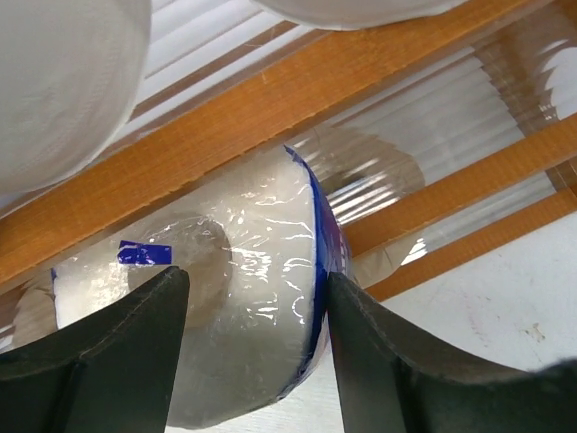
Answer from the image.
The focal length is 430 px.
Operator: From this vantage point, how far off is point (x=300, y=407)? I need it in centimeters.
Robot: 39.7 centimeters
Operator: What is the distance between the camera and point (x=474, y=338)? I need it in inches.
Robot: 15.0 inches
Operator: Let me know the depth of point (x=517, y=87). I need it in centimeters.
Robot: 37.0 centimeters
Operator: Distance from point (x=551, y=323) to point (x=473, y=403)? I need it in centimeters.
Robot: 39.2 centimeters
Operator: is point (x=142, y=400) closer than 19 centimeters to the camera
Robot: Yes
